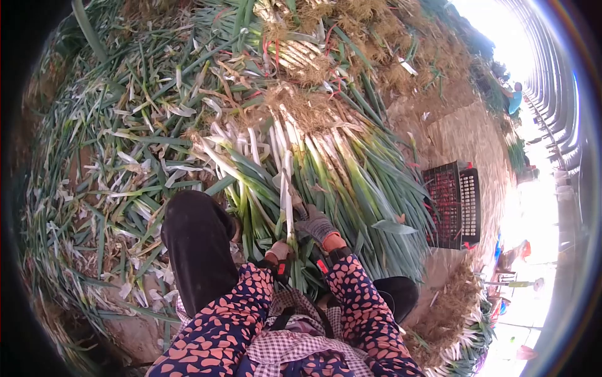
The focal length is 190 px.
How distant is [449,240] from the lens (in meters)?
0.82

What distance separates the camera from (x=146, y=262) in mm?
569

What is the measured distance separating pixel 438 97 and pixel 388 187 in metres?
1.46

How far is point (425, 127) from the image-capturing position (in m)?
1.16

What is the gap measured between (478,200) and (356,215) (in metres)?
1.03

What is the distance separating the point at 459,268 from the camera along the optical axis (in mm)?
1161

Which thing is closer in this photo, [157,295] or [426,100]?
[157,295]

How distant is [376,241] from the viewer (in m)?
0.66

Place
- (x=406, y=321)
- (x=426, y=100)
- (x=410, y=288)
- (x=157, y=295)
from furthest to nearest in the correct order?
1. (x=426, y=100)
2. (x=406, y=321)
3. (x=157, y=295)
4. (x=410, y=288)

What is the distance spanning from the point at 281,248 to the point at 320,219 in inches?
5.74

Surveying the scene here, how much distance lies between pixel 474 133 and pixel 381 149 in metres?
2.01

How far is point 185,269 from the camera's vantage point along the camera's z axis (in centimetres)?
27.1

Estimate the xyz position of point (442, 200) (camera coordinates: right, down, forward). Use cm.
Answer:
(99.0, 9.2, 107.7)

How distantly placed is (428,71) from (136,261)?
2.10 meters

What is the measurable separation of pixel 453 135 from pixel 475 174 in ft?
2.13

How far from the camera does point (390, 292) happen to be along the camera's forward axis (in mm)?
432

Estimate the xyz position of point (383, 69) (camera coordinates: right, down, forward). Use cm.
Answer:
(50.2, -71.0, 92.7)

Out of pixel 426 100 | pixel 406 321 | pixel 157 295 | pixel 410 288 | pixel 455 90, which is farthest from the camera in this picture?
pixel 455 90

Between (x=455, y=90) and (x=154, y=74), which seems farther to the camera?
(x=455, y=90)

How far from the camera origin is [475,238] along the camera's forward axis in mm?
855

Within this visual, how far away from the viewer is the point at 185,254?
0.28 meters

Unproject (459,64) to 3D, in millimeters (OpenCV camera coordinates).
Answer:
(2374, -1841, 1668)
